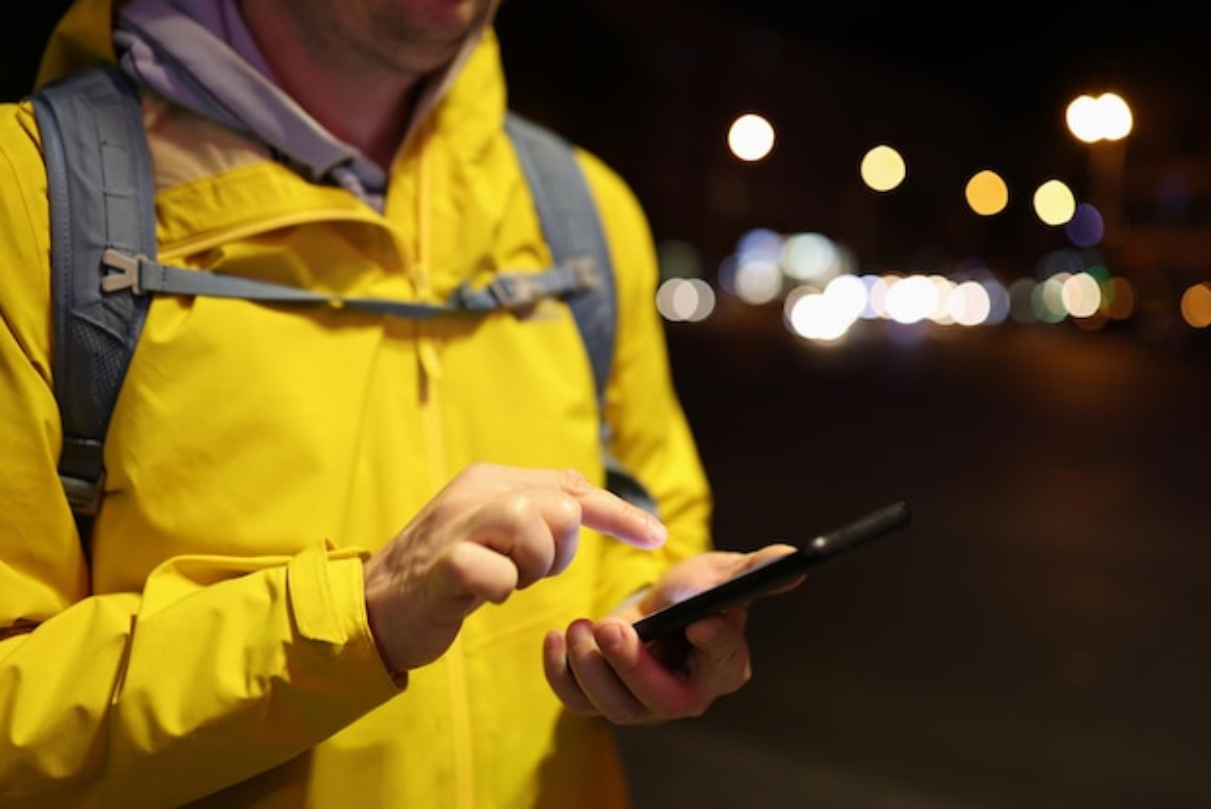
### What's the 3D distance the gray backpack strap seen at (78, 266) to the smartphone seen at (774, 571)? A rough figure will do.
That's roughly 0.38 m.

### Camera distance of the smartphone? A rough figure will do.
It's roughly 0.97 m from the lens.

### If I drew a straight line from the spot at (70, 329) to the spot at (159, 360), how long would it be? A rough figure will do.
Somewhere around 0.05 m.

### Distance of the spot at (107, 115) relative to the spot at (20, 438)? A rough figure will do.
That's roughly 0.18 m.

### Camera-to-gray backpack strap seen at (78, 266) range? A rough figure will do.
It's 1.01 m away.

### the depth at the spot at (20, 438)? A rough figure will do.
Approximately 1.00 m.

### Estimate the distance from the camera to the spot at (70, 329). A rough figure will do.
Depth: 1.01 m.

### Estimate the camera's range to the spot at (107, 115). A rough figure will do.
Its depth is about 1.05 m.

